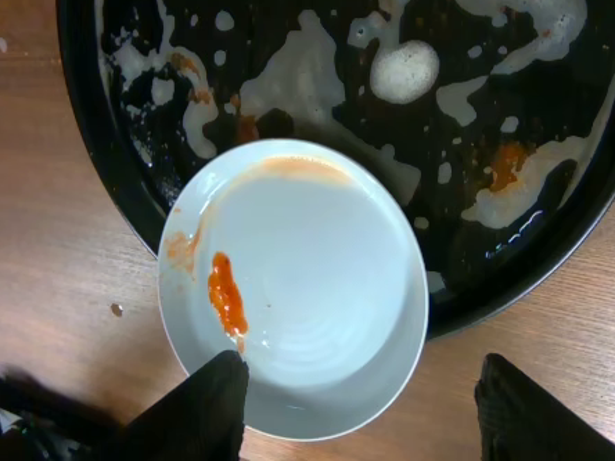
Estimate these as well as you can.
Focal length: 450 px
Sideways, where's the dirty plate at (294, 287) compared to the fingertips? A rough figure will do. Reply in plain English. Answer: Centering the tool tip on the dirty plate at (294, 287) calls for a sideways translation of 43 mm to the left.
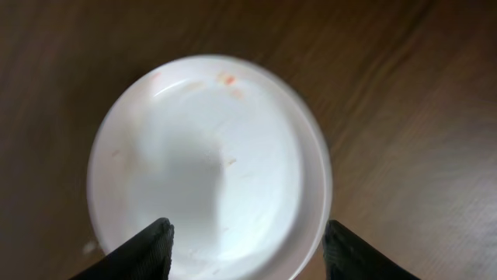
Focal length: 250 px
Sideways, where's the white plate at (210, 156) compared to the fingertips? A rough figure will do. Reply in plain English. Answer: Centering the tool tip on the white plate calls for a sideways translation of 29 mm to the left.
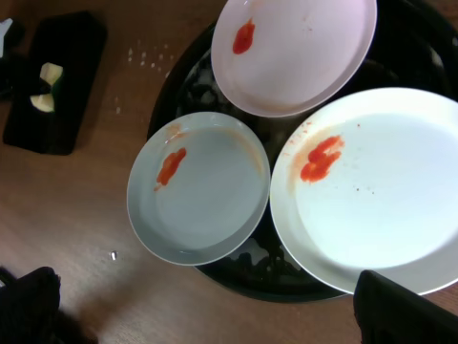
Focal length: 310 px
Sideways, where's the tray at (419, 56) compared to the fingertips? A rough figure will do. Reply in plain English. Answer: Centering the tool tip on the tray calls for a sideways translation of 205 mm to the right.
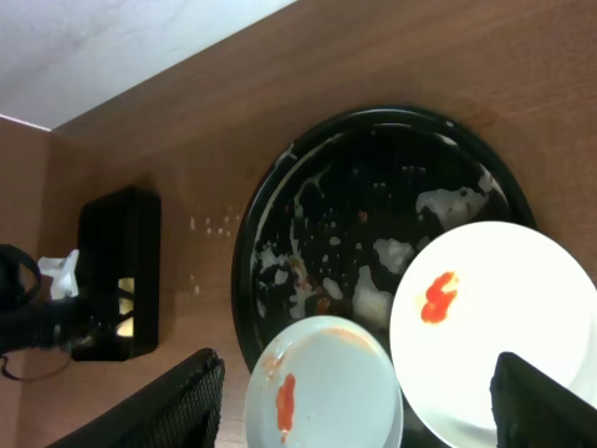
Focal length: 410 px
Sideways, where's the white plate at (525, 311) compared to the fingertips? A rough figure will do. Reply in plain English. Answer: Centering the tool tip on the white plate at (525, 311) calls for a sideways translation of 141 mm to the right.
